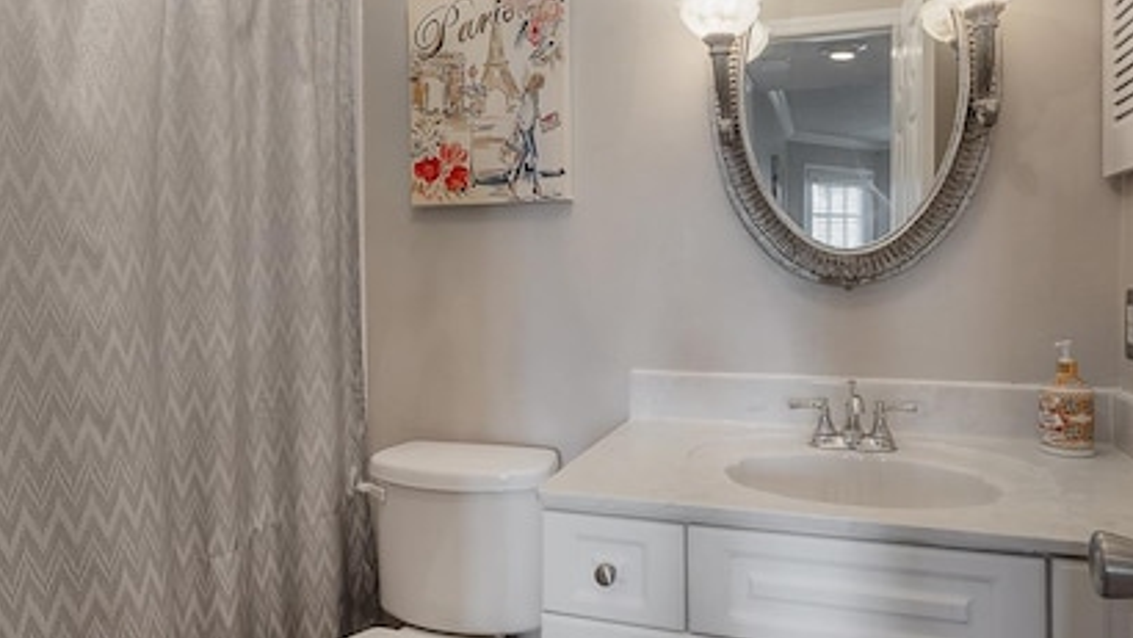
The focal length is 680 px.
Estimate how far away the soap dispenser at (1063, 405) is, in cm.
123.7
